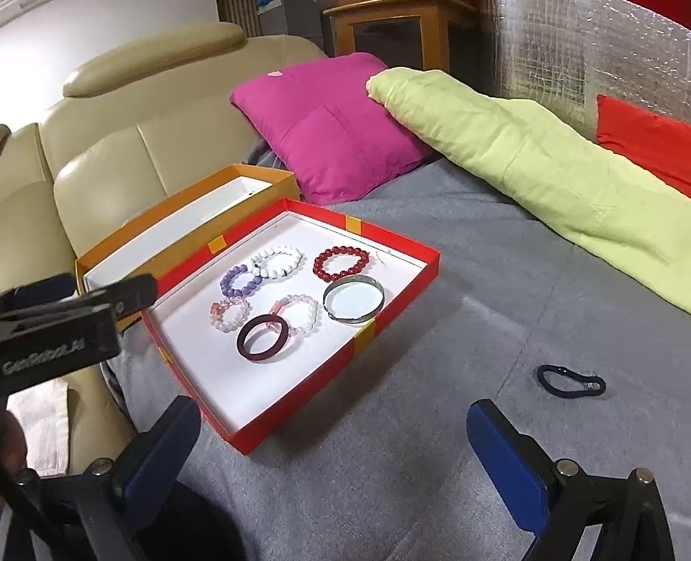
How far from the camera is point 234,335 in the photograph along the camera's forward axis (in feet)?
0.997

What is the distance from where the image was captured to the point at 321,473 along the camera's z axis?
0.194 m

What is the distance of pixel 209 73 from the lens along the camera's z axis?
641 mm

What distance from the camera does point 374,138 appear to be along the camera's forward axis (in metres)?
0.513

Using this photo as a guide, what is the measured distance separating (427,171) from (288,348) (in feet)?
1.327

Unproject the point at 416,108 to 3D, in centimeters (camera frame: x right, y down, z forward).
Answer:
(11.5, -27.8, 45.3)

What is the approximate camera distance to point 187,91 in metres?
0.599

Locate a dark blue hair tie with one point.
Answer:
(571, 382)

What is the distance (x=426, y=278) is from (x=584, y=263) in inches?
9.55

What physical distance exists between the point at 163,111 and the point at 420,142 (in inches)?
21.82

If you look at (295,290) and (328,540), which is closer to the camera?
(328,540)

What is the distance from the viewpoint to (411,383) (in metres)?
0.244

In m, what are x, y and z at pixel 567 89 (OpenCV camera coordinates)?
(0.674, -0.591, 0.664)

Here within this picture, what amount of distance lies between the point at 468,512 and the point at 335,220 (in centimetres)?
35.5

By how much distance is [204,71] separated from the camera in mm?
636

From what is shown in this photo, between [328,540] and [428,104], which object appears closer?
[328,540]

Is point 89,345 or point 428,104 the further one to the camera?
point 428,104

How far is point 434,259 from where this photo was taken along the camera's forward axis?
31.1 cm
